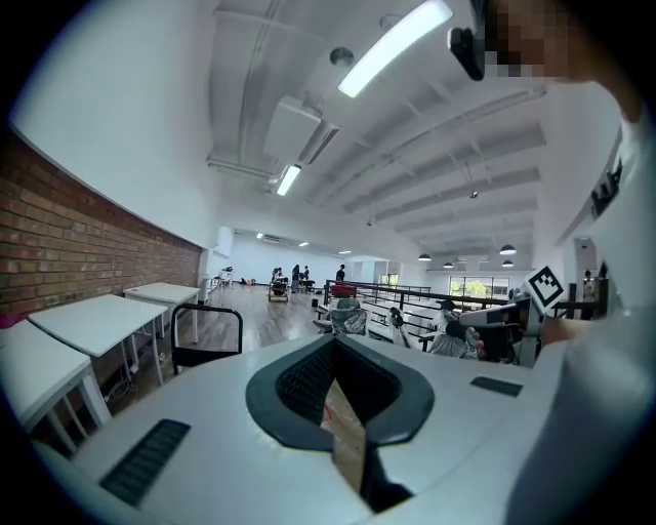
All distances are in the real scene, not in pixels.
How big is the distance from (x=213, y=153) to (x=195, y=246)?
189.8 centimetres

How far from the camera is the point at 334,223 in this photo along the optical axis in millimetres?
5017

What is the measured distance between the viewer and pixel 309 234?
15.117 feet

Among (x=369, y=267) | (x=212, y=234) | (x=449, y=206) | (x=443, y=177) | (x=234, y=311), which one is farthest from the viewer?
(x=369, y=267)

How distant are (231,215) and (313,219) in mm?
2347

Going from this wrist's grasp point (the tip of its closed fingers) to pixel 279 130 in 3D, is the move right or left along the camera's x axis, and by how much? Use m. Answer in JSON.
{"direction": "left", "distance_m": 0.609}

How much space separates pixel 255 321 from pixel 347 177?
3737mm

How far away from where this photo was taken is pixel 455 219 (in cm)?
435.1

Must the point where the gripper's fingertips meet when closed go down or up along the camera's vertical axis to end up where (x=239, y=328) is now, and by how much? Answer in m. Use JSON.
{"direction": "down", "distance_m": 0.424}

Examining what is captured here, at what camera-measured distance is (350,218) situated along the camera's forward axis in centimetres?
525.5

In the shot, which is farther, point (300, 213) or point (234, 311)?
point (300, 213)

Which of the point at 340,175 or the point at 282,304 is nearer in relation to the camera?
the point at 340,175

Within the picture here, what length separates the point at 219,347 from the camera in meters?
1.64

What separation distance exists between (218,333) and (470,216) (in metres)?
7.13

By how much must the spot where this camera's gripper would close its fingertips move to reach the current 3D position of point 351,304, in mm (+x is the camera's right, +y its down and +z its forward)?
(285, 577, 2074)

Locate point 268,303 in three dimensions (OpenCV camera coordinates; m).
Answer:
(-1.989, 1.348, 4.621)

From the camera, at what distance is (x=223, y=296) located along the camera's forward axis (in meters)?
4.26

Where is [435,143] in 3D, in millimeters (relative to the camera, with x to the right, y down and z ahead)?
(1835, -2074, 2029)

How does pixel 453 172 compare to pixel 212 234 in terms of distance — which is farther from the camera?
pixel 212 234

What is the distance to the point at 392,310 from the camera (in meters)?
1.67

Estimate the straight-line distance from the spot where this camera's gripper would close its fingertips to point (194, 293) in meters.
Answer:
2.11

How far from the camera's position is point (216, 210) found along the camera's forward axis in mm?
3314

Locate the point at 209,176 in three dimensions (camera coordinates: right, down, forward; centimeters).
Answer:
(-223.7, -154.8, 222.4)

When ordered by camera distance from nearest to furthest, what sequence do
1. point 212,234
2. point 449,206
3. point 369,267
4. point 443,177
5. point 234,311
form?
1. point 234,311
2. point 443,177
3. point 212,234
4. point 449,206
5. point 369,267

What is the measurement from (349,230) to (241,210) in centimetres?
339.3

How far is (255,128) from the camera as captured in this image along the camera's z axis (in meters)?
1.91

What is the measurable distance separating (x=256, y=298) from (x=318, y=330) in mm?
3035
